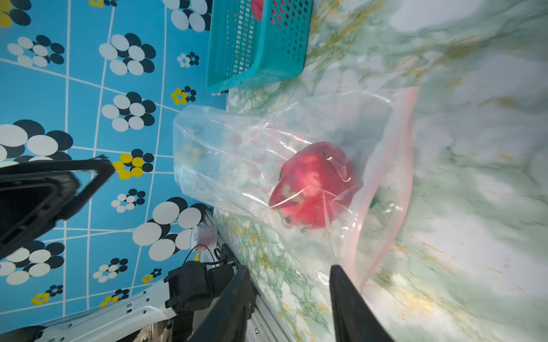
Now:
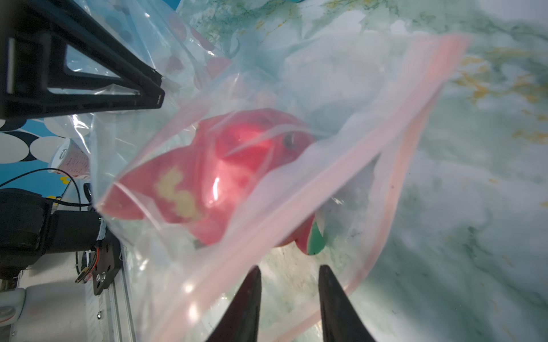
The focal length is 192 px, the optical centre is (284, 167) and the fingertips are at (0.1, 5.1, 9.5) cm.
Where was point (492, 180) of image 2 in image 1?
[445, 116]
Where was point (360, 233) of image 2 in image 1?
[393, 184]
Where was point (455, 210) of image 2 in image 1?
[435, 142]
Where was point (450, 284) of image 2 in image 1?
[451, 184]
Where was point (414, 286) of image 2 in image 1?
[434, 197]
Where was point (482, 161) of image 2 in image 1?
[436, 109]
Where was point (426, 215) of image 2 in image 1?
[422, 154]
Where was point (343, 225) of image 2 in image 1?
[383, 185]
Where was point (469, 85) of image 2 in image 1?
[412, 73]
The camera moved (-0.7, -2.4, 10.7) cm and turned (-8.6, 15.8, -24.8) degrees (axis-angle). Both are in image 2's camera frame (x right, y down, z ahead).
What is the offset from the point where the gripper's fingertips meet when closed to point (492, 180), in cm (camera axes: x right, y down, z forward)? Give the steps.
Same point in image 1: (445, 116)
Lens distortion: small
With the camera's turn undone = (445, 116) rotated by (8.6, -15.8, 24.8) degrees = (384, 149)
Parallax in x = 384 − 492 = -108 px
Pixels from centre = 384 − 284 = 100 px
Depth = (focal length × move right − pixels from centre × move ahead) ÷ parallax = (192 × (-0.7) − 100 × 10.7) ÷ (-108) = (-134.4 − 1070) ÷ (-108) = -1204.4 ÷ (-108) = 11.2 cm
Right of the camera = (x − centre x) × depth ÷ focal length = (492 − 284) × 11.2 ÷ 192 = 12.1 cm
Down from the camera = (y − centre y) × depth ÷ focal length = (180 − 167) × 11.2 ÷ 192 = 0.8 cm
From the fingertips = (right, down, depth) − fingertips = (12.1, 0.8, 11.2) − (0.1, 5.1, 9.5) = (12.0, -4.3, 1.7) cm
Would the fingertips close on that exact spot? no
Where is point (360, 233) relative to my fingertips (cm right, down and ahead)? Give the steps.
Same point in image 1: (393, 184)
Lens distortion: small
With the camera's turn undone = (393, 184) rotated by (8.6, -15.8, 24.8) degrees = (322, 184)
Parallax in y = 184 − 233 = -49 px
Pixels from centre = 184 − 167 = 17 px
Depth = (focal length × move down − pixels from centre × move ahead) ÷ parallax = (192 × (-2.4) − 17 × 10.7) ÷ (-49) = (-460.8 − 181.9) ÷ (-49) = -642.7 ÷ (-49) = 13.1 cm
Right of the camera ≈ 5.1 cm
Down from the camera ≈ 4.2 cm
From the fingertips = (right, down, depth) − fingertips = (5.1, 4.2, 13.1) − (0.1, 5.1, 9.5) = (5.0, -0.9, 3.6) cm
Would the fingertips close on that exact spot? no
